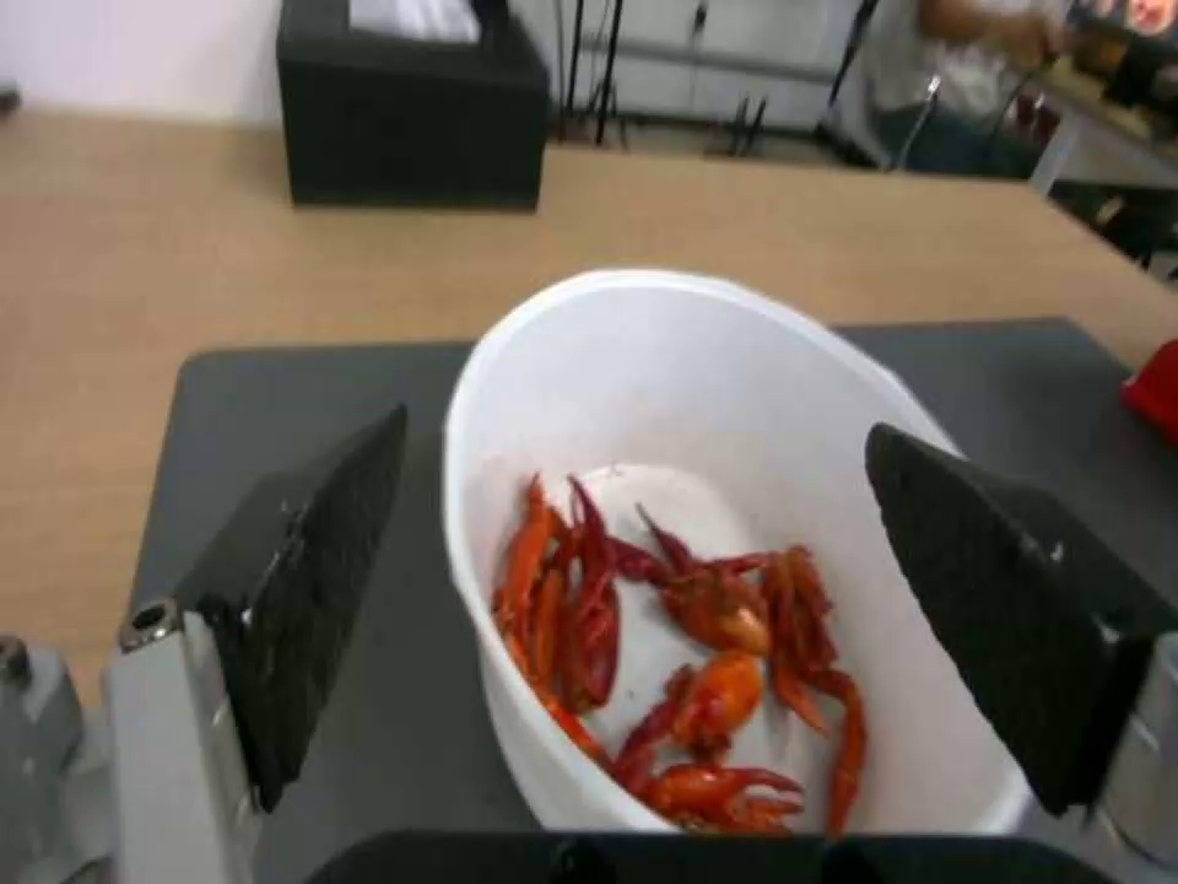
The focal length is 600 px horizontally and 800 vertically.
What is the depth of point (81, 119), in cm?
51.9
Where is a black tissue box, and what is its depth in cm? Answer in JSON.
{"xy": [394, 120], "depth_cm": 47.4}
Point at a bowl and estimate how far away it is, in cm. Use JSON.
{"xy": [689, 394], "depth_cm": 35.1}
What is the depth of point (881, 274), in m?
0.634
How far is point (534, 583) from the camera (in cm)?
30.0
